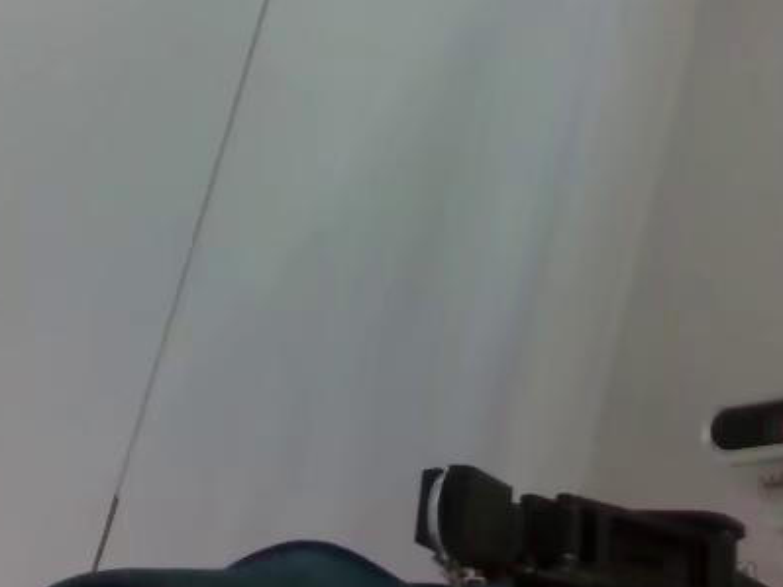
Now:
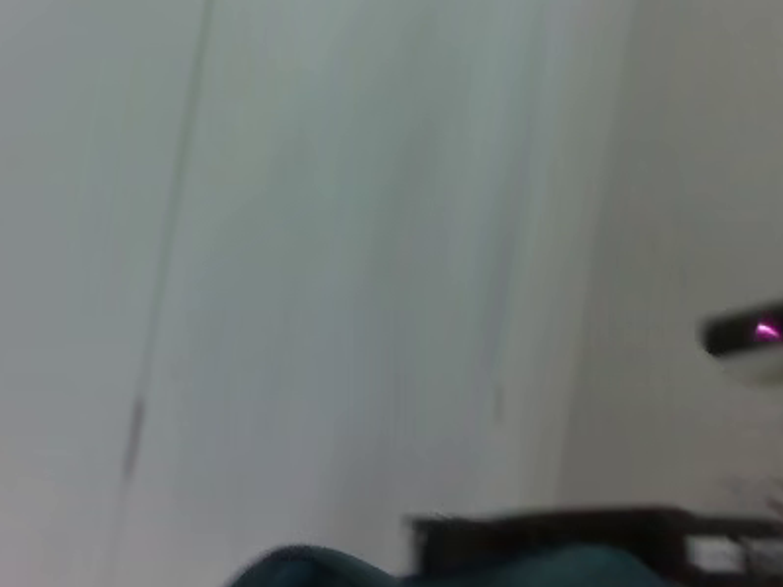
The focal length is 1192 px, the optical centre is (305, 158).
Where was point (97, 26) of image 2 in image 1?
[117, 104]
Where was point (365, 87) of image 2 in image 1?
[382, 198]
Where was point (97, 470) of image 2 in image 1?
[65, 560]
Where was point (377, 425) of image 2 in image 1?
[363, 550]
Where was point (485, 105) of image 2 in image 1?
[502, 232]
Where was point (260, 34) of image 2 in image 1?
[280, 132]
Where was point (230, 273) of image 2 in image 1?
[225, 371]
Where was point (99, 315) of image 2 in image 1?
[86, 396]
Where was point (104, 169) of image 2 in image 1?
[109, 248]
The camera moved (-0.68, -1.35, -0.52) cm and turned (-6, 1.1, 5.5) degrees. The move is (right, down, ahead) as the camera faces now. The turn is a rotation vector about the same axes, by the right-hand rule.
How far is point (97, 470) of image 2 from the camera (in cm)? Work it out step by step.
In image 1: (65, 560)
Lens distortion: small
Corrected for the turn = (65, 560) rotated by (6, -1.1, -5.5) degrees = (81, 448)
Disparity in y = 448 - 470 = -22 px
Pixels from centre = 448 - 158 = 290 px
Depth = (focal length × move down - pixels from centre × move ahead) / disparity = (1192 × (-1.35) - 290 × (-0.52)) / (-22) = (-1609.2 - (-150.8)) / (-22) = -1458.4 / (-22) = 66.3 cm
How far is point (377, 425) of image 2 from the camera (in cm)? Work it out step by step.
In image 1: (363, 550)
Lens distortion: small
Corrected for the turn = (363, 550) rotated by (6, -1.1, -5.5) degrees = (369, 410)
Disparity in y = 410 - 425 = -15 px
Pixels from centre = 410 - 158 = 252 px
Depth = (focal length × move down - pixels from centre × move ahead) / disparity = (1192 × (-1.35) - 252 × (-0.52)) / (-15) = (-1609.2 - (-131.04)) / (-15) = -1478.16 / (-15) = 98.5 cm
